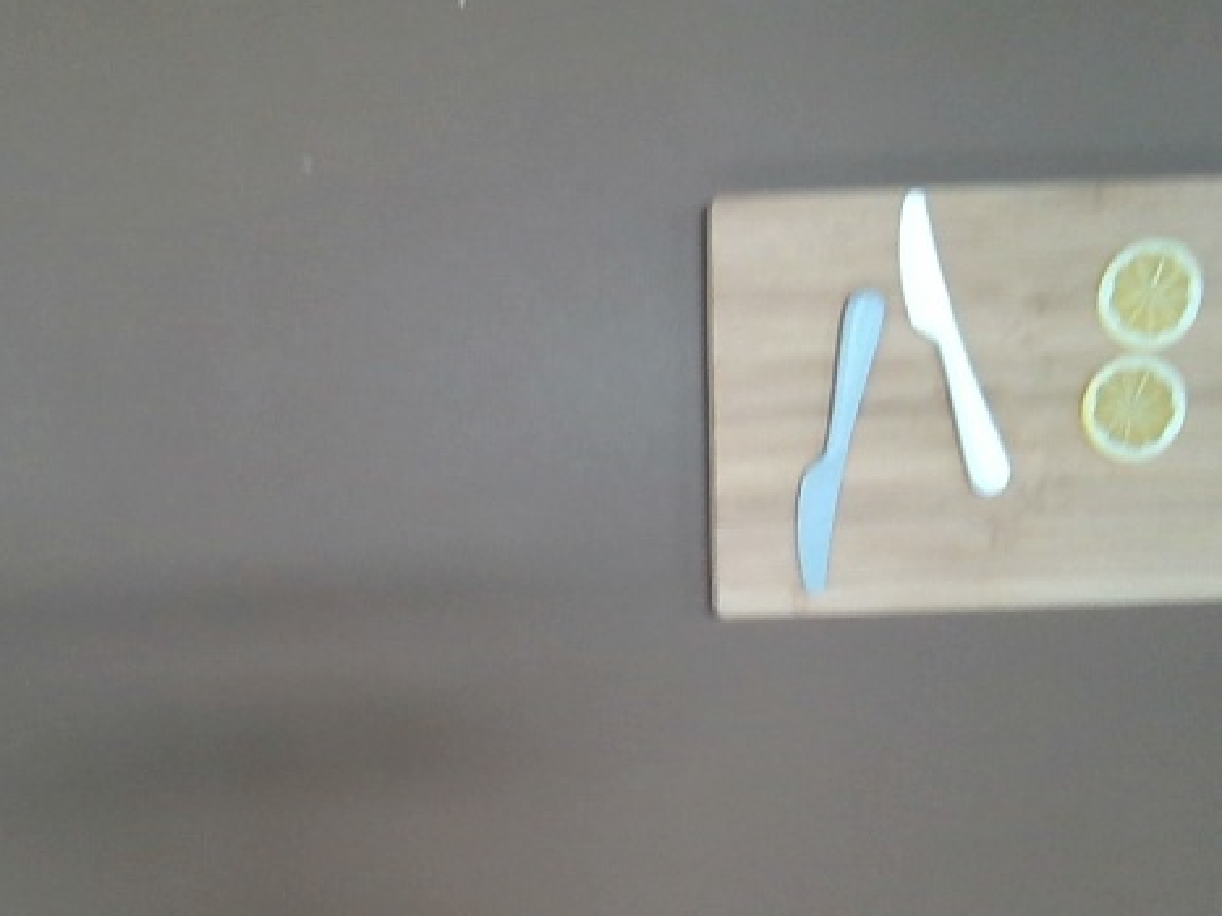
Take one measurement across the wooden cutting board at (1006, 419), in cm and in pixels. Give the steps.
Real size ≈ 24.1 cm
Edges: (999, 184), (1013, 608)
Apparent size = √((1013 − 999)² + (608 − 184)²) = 424 px
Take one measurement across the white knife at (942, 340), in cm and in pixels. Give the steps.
Real size ≈ 17.1 cm
Edges: (902, 208), (991, 496)
Apparent size = √((991 − 902)² + (496 − 208)²) = 301 px
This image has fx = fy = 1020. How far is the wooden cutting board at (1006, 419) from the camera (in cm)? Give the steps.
Distance from the camera = focal length × real size / apparent size = 1020 × 24.1 / 424 = 58.0 cm
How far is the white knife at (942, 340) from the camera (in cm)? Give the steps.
Distance from the camera = focal length × real size / apparent size = 1020 × 17.1 / 301 = 57.9 cm
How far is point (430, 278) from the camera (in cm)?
58.4
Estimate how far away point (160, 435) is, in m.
0.596
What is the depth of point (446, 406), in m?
0.592
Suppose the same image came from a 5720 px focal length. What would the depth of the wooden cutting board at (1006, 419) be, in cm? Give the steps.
Distance from the camera = focal length × real size / apparent size = 5720 × 24.1 / 424 = 325.1 cm
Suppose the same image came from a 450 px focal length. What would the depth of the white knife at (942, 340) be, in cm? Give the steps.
Distance from the camera = focal length × real size / apparent size = 450 × 17.1 / 301 = 25.6 cm
